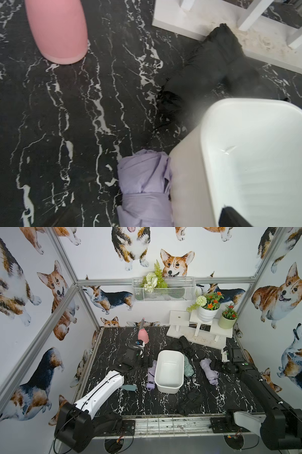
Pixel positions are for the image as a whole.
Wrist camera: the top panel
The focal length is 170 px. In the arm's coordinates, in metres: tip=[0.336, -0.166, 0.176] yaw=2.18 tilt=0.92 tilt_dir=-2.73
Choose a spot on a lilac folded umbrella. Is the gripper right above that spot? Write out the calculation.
Lilac folded umbrella: at (147, 208)
Going straight down, the gripper lands at: (124, 208)
Offset right in the picture ≈ 0.025 m
Offset up in the picture ≈ -0.001 m
Picture right, in the arm's axes = (cos(yaw), sin(yaw)) = (cos(2.18), sin(2.18)) = (-0.572, 0.820)
Picture up, in the arm's axes = (-sin(yaw), cos(yaw)) = (-0.820, -0.572)
Move = offset right * picture right + offset up * picture up = 0.025 * (-0.572, 0.820) + (-0.001) * (-0.820, -0.572) = (-0.013, 0.021) m
Goal = tip + move = (0.336, -0.166) + (-0.013, 0.021) = (0.323, -0.145) m
Distance to move = sqrt((-0.013)^2 + 0.021^2) = 0.025 m
Lined up (within 0.02 m)? 0.025 >= 0.02, so no
